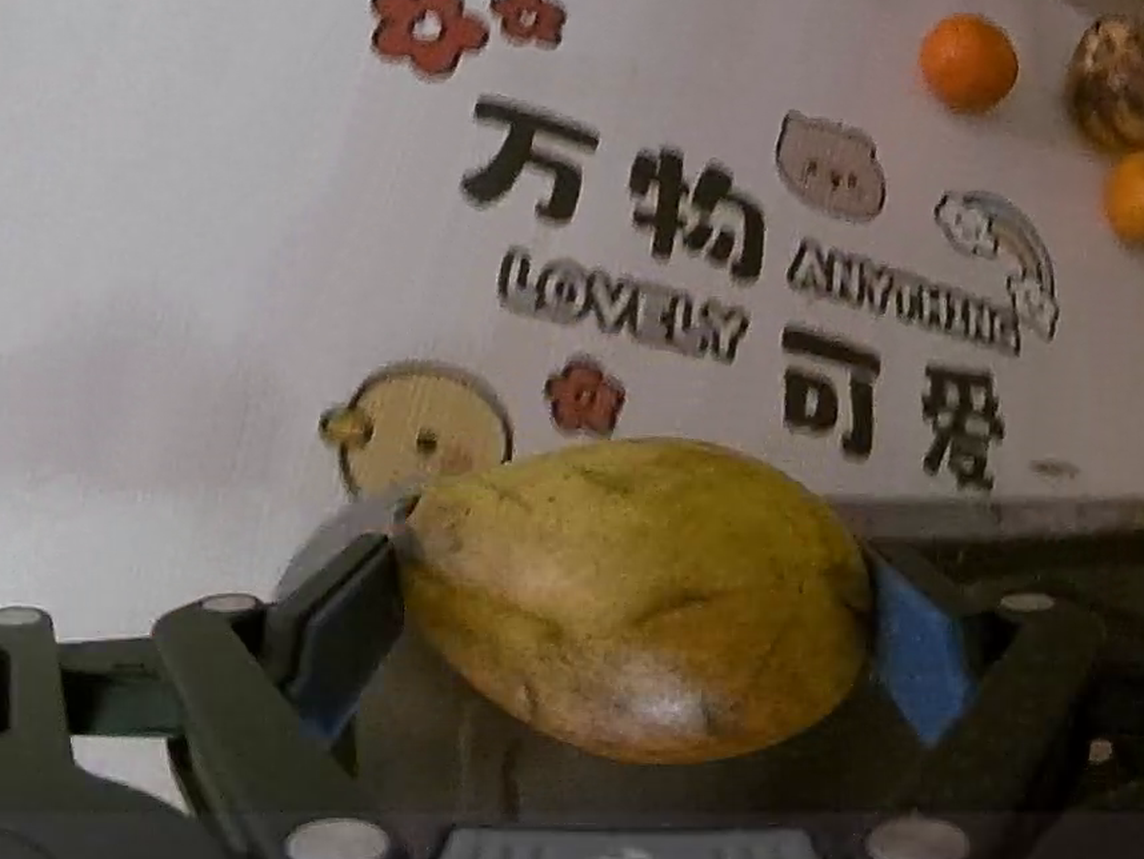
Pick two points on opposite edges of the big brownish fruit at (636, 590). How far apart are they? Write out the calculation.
Real size ~ 4.7 cm
Edge pixels: (636, 440), (636, 762)
Size in the image = 762 - 440 = 322 px
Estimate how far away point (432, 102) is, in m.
0.243
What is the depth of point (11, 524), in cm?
16.9
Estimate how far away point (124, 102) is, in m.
0.210
